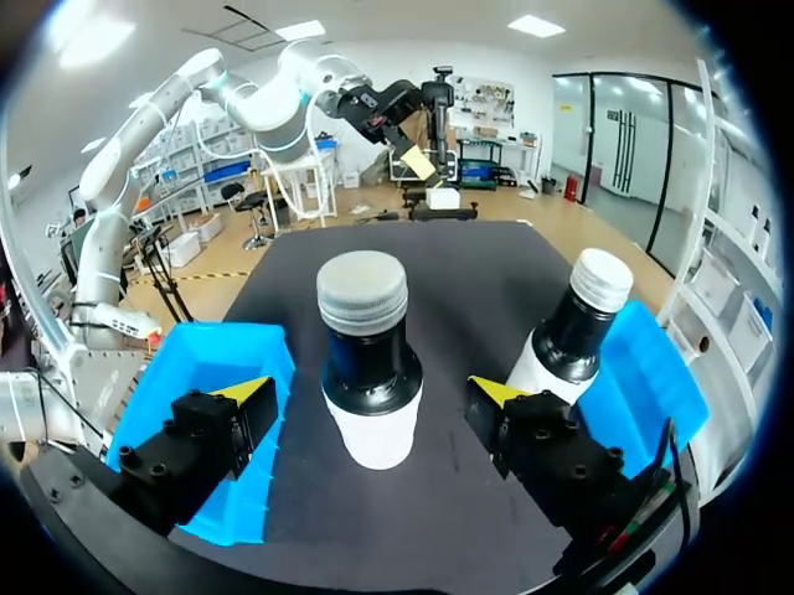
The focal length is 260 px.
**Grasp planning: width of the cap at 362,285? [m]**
0.037

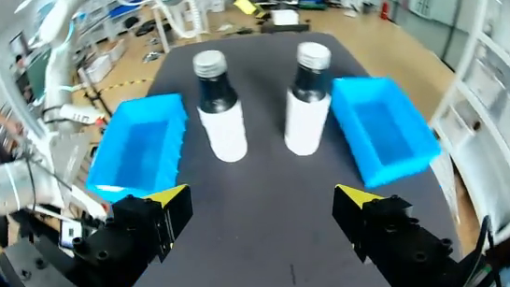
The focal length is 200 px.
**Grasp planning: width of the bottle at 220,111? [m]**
0.061

